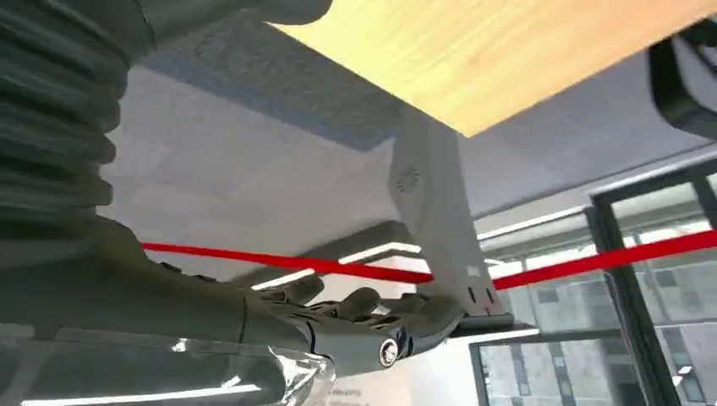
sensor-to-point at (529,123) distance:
196 centimeters
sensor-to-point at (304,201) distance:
265 centimeters
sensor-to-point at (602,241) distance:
281 centimeters
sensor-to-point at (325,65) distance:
143 centimeters
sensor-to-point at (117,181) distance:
209 centimeters
